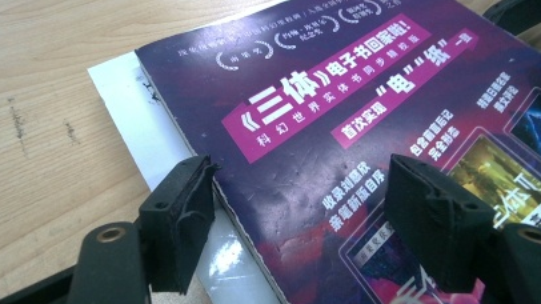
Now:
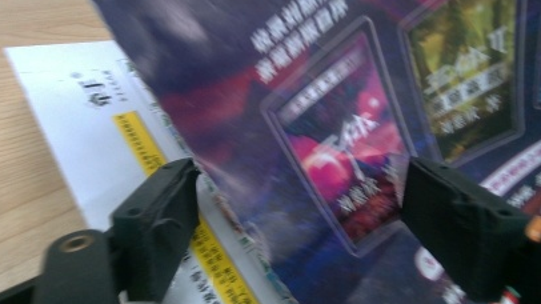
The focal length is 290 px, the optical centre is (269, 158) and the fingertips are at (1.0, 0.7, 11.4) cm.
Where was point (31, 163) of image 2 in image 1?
[110, 153]
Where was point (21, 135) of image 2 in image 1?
[100, 129]
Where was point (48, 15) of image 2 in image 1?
[110, 20]
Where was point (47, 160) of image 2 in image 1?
[122, 150]
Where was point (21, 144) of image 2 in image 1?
[101, 137]
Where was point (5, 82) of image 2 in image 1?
[84, 84]
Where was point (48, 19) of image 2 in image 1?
[111, 23]
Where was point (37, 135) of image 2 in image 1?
[112, 129]
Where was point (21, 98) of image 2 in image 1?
[96, 97]
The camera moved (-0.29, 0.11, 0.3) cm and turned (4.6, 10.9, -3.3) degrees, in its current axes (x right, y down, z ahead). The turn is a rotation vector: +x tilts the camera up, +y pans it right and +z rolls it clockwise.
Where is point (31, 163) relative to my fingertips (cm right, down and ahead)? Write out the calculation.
In image 1: (110, 153)
Lens distortion: small
With the camera's turn undone = (110, 153) rotated by (-4.6, -10.9, 3.3) degrees = (29, 165)
Disparity in x = 29 - 31 = -2 px, too small to triangulate
Depth: about 12.1 cm
Right of the camera: about -10.1 cm
Down from the camera: about 0.2 cm
Offset = (right, down, depth) - fingertips = (-10.1, 0.2, 12.1) - (1.0, 0.7, 11.4) = (-11.1, -0.5, 0.7) cm
Would closing now pinch that exact spot? no
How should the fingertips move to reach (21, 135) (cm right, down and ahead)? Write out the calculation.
In image 1: (100, 129)
Lens distortion: small
With the camera's turn undone = (100, 129) rotated by (-4.6, -10.9, 3.3) degrees = (19, 137)
Disparity in x = 19 - 21 = -2 px, too small to triangulate
Depth: about 12.7 cm
Right of the camera = (x - centre x) * depth / focal length = (21 - 269) * 12.7 / 290 = -10.9 cm
Down from the camera = (y - centre y) * depth / focal length = (135 - 158) * 12.7 / 290 = -1.0 cm
Offset = (right, down, depth) - fingertips = (-10.9, -1.0, 12.7) - (1.0, 0.7, 11.4) = (-11.9, -1.7, 1.3) cm
Would closing now pinch that exact spot? no
